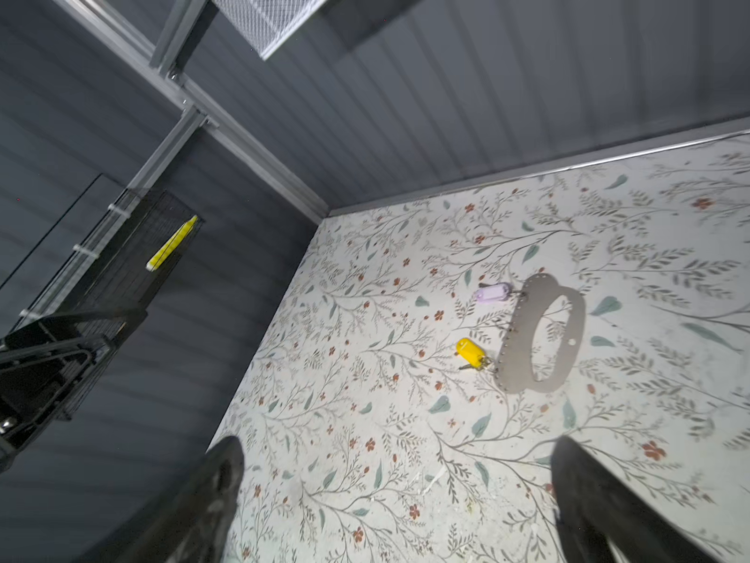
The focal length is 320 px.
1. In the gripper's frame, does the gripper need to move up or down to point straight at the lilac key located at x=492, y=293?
down
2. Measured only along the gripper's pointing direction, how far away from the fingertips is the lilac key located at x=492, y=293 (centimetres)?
about 32.6 centimetres
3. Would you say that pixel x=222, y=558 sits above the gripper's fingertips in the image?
no
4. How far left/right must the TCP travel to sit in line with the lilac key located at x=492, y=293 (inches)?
5.0 inches to the right
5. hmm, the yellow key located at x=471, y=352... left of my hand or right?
right
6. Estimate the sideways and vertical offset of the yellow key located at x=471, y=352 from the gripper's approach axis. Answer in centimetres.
9.1 centimetres to the right, then 18.0 centimetres down
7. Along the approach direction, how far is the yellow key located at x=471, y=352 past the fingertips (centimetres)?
about 26.8 centimetres
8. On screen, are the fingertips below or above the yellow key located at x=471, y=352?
below
